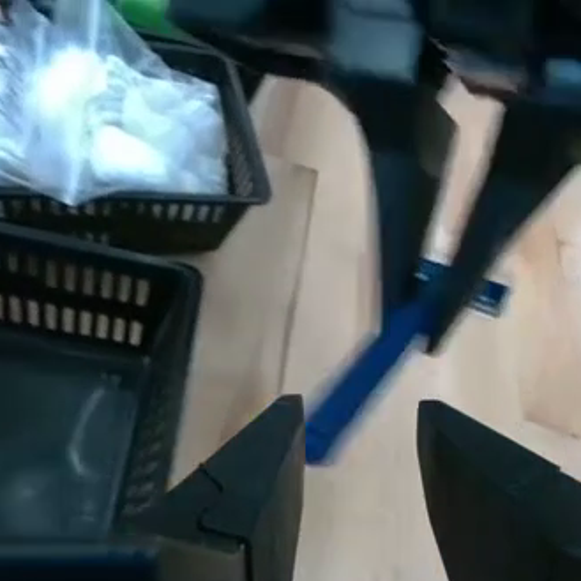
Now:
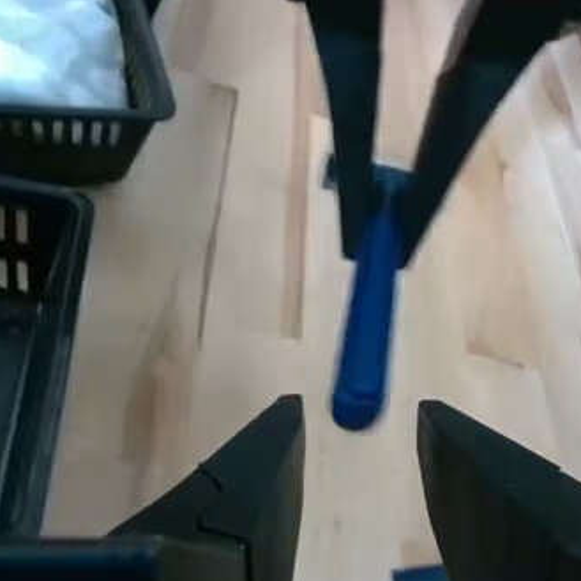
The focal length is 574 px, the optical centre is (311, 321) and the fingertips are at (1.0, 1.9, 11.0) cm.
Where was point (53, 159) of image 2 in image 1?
[162, 232]
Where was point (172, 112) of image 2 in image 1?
[268, 197]
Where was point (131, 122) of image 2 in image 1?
[232, 205]
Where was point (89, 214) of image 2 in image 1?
[198, 284]
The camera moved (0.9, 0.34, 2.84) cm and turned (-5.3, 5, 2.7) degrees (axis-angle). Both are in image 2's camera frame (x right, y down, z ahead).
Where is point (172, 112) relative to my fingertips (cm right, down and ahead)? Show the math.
In image 1: (268, 197)
Lens distortion: small
With the camera's turn undone = (268, 197) rotated by (5.3, -5, -2.7) degrees = (208, 142)
Parallax in x = 208 − 172 = 36 px
Pixels from centre = 208 − 311 = -103 px
Depth = (focal length × move right − pixels from centre × move ahead) ÷ parallax = (574 × 0.9 − (-103) × 2.84) ÷ 36 = (516.6 − (-292.52)) ÷ 36 = 809.12 ÷ 36 = 22.5 cm
Right of the camera = (x − centre x) × depth ÷ focal length = (172 − 311) × 22.5 ÷ 574 = -5.4 cm
Down from the camera = (y − centre y) × depth ÷ focal length = (112 − 321) × 22.5 ÷ 574 = -8.2 cm
From the fingertips = (right, down, depth) − fingertips = (-5.4, -8.2, 22.5) − (1.0, 1.9, 11.0) = (-6.4, -10.1, 11.5) cm
Would closing now pinch that exact spot? no
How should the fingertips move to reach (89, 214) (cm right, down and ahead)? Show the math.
In image 1: (198, 284)
Lens distortion: small
With the camera's turn undone = (198, 284) rotated by (5.3, -5, -2.7) degrees = (141, 236)
Parallax in x = 141 − 89 = 52 px
Pixels from centre = 141 − 311 = -170 px
Depth = (focal length × move right − pixels from centre × move ahead) ÷ parallax = (574 × 0.9 − (-170) × 2.84) ÷ 52 = (516.6 − (-482.8)) ÷ 52 = 999.4 ÷ 52 = 19.2 cm
Right of the camera = (x − centre x) × depth ÷ focal length = (89 − 311) × 19.2 ÷ 574 = -7.4 cm
Down from the camera = (y − centre y) × depth ÷ focal length = (214 − 321) × 19.2 ÷ 574 = -3.6 cm
From the fingertips = (right, down, depth) − fingertips = (-7.4, -3.6, 19.2) − (1.0, 1.9, 11.0) = (-8.4, -5.5, 8.2) cm
Would closing now pinch that exact spot? no
